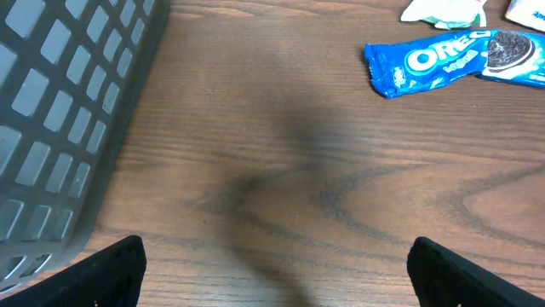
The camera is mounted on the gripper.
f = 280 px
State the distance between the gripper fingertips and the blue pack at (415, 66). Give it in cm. around 24.6 cm
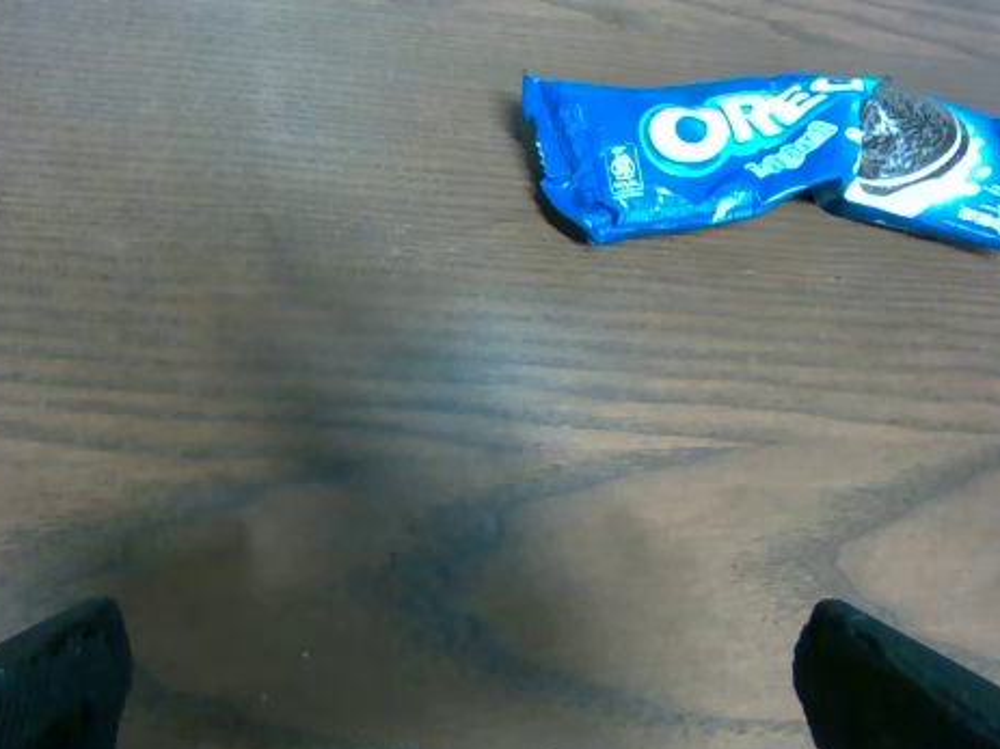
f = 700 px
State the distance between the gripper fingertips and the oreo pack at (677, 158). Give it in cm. around 17.5 cm
